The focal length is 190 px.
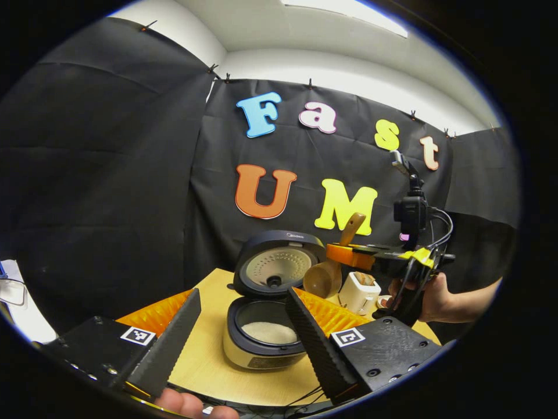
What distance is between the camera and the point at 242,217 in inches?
37.13

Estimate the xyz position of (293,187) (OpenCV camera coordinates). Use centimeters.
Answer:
(7.9, -13.1, 95.5)

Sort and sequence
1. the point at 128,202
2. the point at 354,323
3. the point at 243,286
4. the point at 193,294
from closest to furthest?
the point at 354,323, the point at 193,294, the point at 243,286, the point at 128,202

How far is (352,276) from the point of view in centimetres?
75.1

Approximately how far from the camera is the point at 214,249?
0.957m

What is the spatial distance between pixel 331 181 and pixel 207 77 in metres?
0.996

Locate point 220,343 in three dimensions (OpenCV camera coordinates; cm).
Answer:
(-14.3, 42.3, 36.7)

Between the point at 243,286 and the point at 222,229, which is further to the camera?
the point at 222,229

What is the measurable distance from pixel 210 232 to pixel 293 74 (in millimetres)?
1253

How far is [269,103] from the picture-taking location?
91.2cm

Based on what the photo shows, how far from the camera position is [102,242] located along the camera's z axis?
477mm

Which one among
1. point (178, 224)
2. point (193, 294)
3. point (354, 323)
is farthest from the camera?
point (178, 224)

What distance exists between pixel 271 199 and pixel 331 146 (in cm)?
47.3

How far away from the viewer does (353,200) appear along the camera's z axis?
96.0cm

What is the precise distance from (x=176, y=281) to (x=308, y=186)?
3.174ft

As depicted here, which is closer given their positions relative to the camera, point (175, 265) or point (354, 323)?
point (354, 323)

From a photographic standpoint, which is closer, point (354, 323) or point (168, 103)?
point (354, 323)

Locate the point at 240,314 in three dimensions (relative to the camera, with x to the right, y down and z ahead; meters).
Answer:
(-0.086, 0.300, 0.390)

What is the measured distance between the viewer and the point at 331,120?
0.925m

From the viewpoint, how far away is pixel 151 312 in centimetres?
8.1

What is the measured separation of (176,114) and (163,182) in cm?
39.1

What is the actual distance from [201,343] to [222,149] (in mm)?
975

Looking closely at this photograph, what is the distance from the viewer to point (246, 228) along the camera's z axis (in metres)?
0.946
